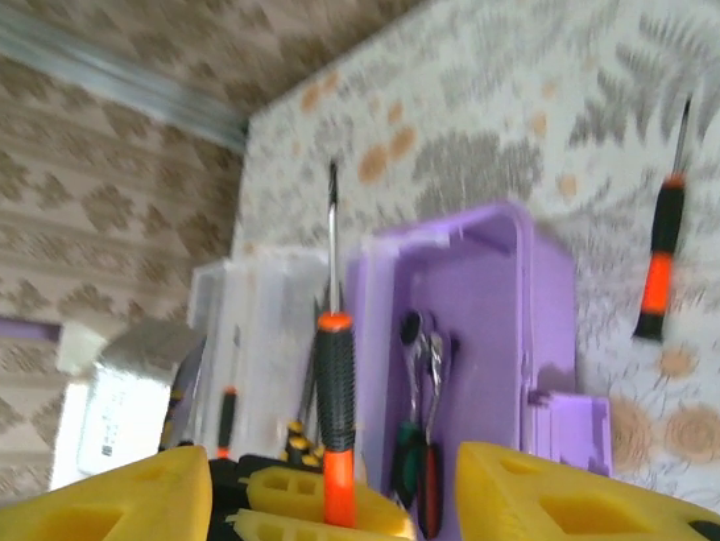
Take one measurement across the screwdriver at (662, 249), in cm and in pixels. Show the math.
Real size ~ 14.5 cm
Edge pixels: (647, 339), (688, 97)
Apparent size = sqrt((688 - 647)**2 + (339 - 97)**2) = 245 px
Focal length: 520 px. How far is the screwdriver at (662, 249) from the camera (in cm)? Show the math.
Distance from the camera = focal length * real size / apparent size = 520 * 14.5 / 245 = 30.8 cm
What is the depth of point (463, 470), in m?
0.088
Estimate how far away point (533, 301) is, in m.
0.279
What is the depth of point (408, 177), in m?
0.477
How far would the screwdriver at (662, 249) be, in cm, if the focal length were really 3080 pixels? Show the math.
Distance from the camera = focal length * real size / apparent size = 3080 * 14.5 / 245 = 182.3 cm
